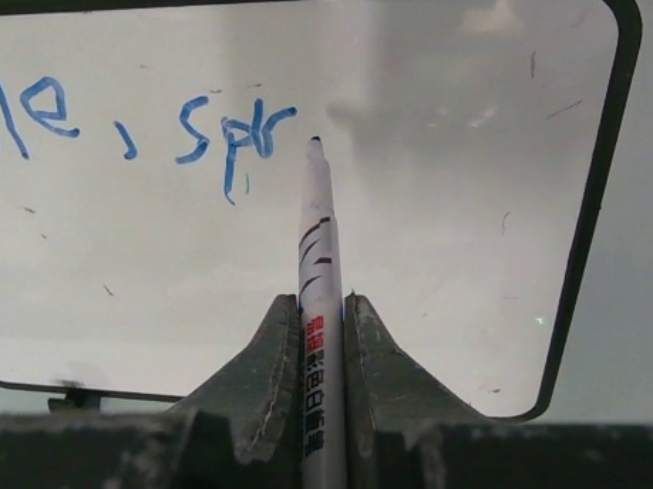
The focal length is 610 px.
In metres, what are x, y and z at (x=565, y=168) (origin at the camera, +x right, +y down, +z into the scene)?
(0.074, -0.023, 0.188)

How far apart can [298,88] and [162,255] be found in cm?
9.5

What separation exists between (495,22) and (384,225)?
78 millimetres

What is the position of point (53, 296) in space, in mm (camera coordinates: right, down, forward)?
(-120, 23, 269)

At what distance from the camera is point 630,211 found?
307 mm

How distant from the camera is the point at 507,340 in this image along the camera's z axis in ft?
0.795

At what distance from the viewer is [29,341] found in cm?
29.5

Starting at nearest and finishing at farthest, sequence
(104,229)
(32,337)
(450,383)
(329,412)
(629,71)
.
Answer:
1. (329,412)
2. (629,71)
3. (104,229)
4. (450,383)
5. (32,337)

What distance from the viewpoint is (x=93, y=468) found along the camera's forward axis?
32 millimetres

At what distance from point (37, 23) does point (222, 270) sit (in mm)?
108

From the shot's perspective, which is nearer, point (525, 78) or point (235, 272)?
point (525, 78)

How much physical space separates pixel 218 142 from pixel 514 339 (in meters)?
0.136

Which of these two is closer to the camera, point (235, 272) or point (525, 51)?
point (525, 51)

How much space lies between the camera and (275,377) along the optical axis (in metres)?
0.090

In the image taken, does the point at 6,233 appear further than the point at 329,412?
Yes

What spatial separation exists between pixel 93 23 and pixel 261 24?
0.051 metres

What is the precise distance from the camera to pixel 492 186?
0.645 feet

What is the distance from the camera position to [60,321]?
280 mm

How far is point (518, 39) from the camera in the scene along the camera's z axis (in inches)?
6.45

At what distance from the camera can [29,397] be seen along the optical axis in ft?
1.130

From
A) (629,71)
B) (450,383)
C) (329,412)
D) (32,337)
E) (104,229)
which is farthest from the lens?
(32,337)

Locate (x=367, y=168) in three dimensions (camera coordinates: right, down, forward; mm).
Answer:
(13, -25, 199)
